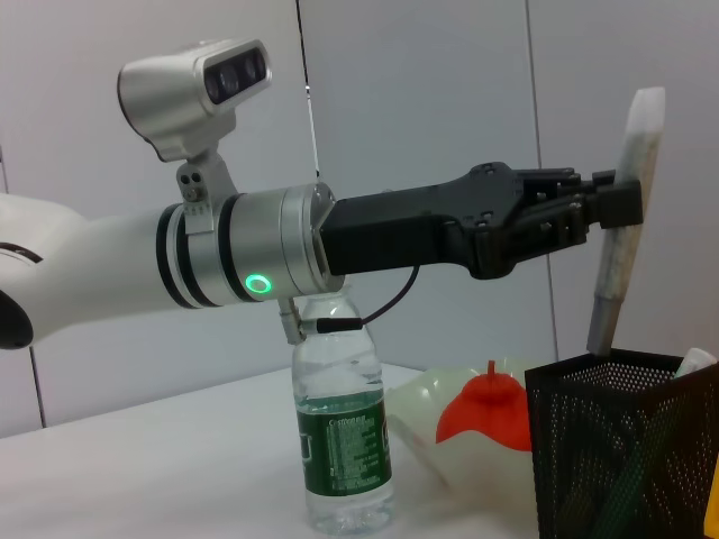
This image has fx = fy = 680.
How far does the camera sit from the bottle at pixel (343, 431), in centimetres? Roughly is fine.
43 cm
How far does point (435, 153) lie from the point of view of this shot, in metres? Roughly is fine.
0.76 m
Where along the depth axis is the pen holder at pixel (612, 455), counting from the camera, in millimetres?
330 mm
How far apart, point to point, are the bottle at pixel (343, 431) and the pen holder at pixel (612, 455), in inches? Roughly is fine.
7 in
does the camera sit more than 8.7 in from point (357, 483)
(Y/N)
Y
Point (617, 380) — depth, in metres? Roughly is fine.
0.40 m
